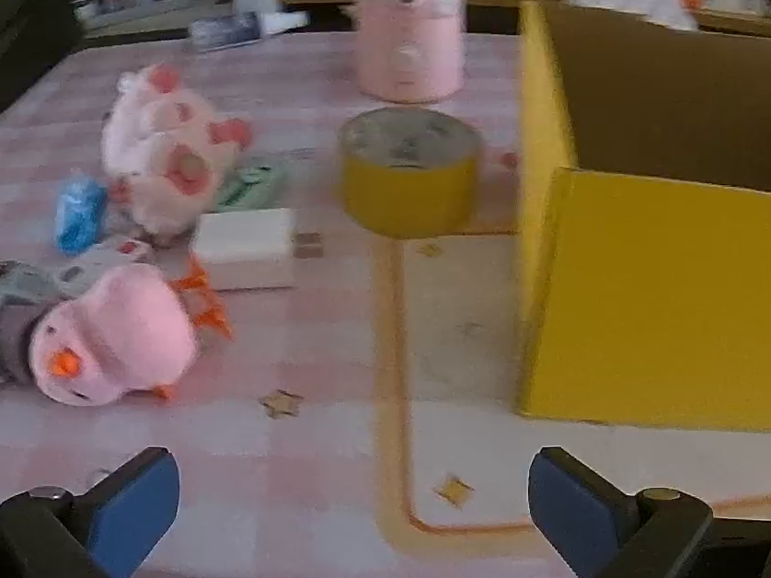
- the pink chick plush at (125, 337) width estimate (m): 0.052
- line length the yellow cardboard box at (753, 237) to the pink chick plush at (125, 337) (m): 0.241
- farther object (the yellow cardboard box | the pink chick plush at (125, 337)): pink chick plush
